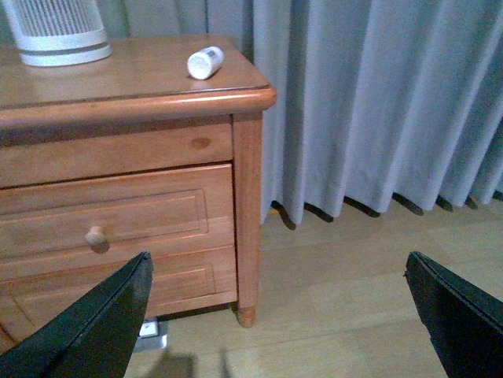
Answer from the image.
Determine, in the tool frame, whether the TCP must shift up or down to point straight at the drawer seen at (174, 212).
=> Down
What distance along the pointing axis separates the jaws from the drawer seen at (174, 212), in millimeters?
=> 288 millimeters
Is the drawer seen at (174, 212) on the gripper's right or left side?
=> Left
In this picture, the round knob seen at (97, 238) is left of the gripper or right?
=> Left
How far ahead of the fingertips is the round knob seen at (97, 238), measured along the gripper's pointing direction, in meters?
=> 0.254 meters
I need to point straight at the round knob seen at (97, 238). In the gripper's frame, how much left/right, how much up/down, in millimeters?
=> Left by 216 millimeters; down by 192 millimeters
